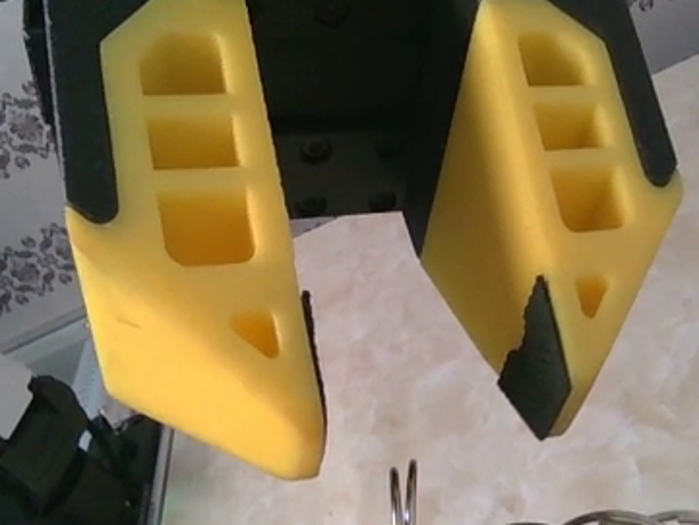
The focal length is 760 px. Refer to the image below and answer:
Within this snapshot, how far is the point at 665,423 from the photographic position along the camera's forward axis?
17.05 inches

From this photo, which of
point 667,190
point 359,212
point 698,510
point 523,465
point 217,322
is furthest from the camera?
point 523,465

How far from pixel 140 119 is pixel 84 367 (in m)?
0.730

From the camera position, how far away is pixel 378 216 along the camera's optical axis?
724mm

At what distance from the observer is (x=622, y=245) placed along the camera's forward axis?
0.342 ft

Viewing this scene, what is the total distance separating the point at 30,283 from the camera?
2.773 feet

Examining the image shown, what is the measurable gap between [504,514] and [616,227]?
371 millimetres

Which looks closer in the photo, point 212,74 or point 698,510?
point 212,74

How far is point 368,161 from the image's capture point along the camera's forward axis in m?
0.160

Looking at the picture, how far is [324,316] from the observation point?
65.6 cm

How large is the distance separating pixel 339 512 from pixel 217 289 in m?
0.440

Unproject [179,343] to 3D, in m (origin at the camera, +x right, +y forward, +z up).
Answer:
(-0.020, 0.090, -0.010)

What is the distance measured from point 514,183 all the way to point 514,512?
1.223 ft

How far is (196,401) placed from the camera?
0.311 feet

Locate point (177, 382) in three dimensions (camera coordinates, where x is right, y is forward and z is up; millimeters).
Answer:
(-21, 95, -15)

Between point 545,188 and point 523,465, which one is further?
point 523,465

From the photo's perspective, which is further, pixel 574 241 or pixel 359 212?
pixel 359 212

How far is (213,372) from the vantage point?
90 mm

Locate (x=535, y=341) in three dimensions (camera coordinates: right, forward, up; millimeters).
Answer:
(26, 106, -11)

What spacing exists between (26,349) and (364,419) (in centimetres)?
48.5

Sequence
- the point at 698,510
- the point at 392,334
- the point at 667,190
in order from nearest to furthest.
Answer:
the point at 667,190
the point at 698,510
the point at 392,334

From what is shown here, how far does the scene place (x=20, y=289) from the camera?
848mm

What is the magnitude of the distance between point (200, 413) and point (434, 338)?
48.6cm
